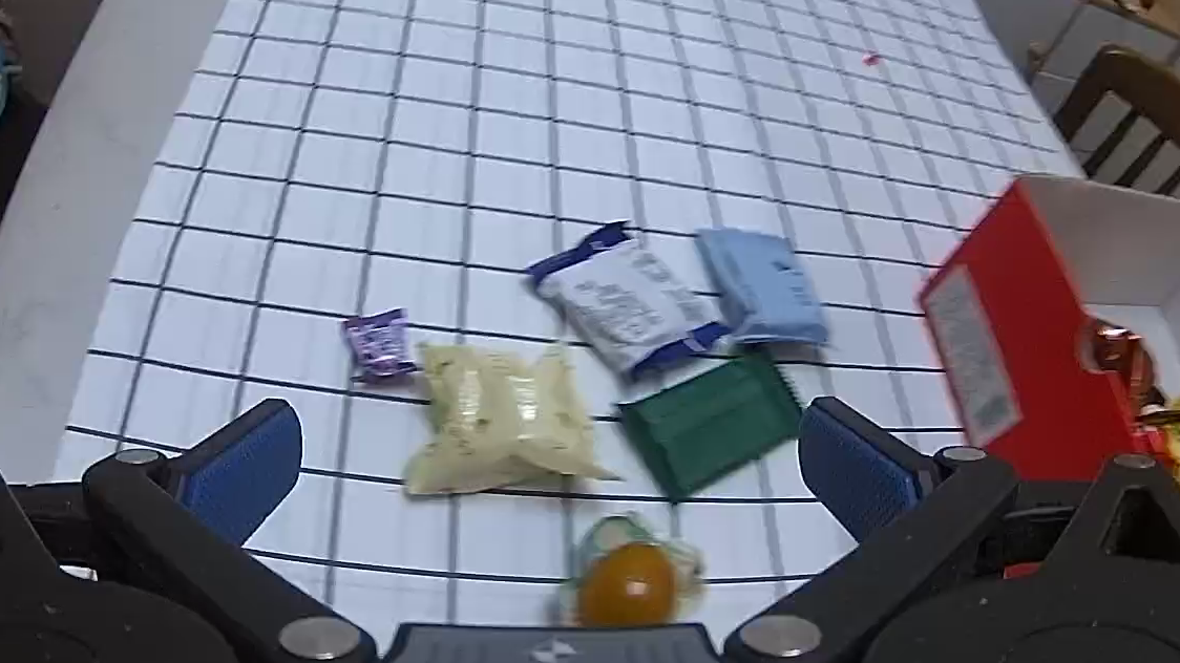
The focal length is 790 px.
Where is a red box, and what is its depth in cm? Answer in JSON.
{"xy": [1098, 232], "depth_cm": 41.7}
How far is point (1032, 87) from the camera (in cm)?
100.6
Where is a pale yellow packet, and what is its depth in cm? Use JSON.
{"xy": [509, 421], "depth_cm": 29.7}
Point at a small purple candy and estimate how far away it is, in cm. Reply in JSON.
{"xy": [376, 336], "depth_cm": 34.5}
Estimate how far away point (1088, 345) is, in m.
0.309
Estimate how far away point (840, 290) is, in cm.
43.7
